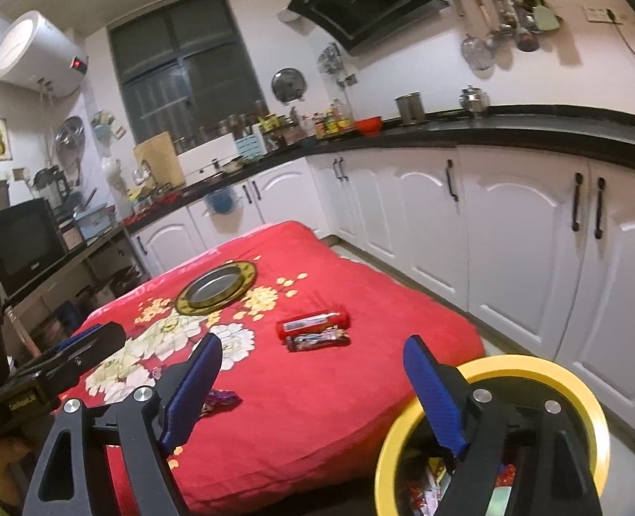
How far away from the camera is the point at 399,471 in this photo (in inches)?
8.15

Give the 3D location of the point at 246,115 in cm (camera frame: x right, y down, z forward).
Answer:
(-58.7, -119.5, 203.1)

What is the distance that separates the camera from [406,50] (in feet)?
3.745

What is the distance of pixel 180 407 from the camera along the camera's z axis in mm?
71

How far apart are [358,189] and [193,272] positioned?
905 millimetres

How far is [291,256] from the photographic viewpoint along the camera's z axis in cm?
57.5

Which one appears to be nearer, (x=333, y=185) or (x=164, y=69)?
(x=333, y=185)

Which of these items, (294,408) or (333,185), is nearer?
(294,408)

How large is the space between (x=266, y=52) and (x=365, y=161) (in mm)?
1675

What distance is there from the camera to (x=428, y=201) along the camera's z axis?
867mm

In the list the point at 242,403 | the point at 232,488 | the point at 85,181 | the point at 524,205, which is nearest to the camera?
the point at 232,488

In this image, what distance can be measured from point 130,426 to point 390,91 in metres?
1.840

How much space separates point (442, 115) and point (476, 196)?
0.712 metres

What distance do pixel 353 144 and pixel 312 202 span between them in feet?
2.320

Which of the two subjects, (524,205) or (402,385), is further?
(524,205)

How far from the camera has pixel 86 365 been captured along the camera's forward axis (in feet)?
0.354

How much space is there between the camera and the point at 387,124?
4.190 ft

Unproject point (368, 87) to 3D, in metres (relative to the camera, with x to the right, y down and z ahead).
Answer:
(0.354, -1.185, 1.617)

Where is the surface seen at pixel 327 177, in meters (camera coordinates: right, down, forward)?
(0.058, -0.480, 1.587)

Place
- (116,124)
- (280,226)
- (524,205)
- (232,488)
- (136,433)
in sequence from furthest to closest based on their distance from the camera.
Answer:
(116,124)
(280,226)
(524,205)
(232,488)
(136,433)

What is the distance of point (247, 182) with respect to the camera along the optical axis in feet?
5.398

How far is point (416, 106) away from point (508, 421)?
1.360 meters

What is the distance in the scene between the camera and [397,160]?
0.924 metres
